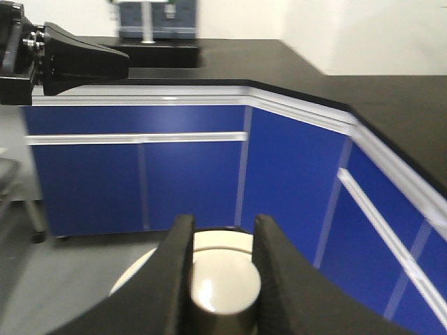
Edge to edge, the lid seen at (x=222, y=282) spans 2 cm.
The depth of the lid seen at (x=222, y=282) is 9 cm.
